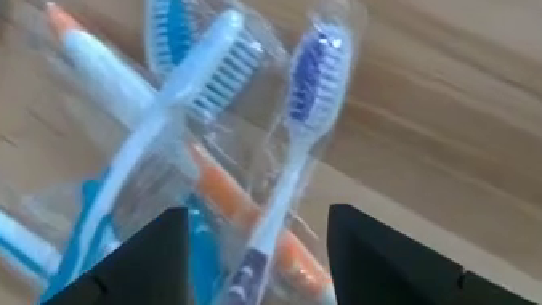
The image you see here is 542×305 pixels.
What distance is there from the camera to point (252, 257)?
0.476 ft

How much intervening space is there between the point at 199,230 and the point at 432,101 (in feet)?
0.253

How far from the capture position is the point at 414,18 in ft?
0.492

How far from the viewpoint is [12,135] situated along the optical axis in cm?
17.0

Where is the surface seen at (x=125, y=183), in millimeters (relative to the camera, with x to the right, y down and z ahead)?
(-41, 9, 142)

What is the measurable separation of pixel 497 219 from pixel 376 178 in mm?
34

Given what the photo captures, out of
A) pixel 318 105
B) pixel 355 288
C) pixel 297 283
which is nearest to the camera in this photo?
pixel 355 288

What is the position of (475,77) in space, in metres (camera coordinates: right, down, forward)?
(0.056, -0.021, 0.149)

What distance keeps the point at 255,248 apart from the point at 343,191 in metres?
0.032

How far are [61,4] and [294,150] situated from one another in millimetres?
92

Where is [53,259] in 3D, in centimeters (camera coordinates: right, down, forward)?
(-7.2, 3.5, 16.7)

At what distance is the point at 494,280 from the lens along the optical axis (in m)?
0.153

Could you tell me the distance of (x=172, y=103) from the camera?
5.37 inches

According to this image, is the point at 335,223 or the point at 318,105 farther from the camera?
the point at 318,105

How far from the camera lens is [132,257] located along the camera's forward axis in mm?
77

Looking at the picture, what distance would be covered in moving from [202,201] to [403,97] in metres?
0.066

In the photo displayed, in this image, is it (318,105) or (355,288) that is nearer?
(355,288)

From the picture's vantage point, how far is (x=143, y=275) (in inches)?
2.81

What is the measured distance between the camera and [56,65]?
16.6 centimetres

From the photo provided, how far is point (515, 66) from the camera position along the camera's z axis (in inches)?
5.80

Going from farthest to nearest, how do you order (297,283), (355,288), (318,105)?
(297,283) → (318,105) → (355,288)
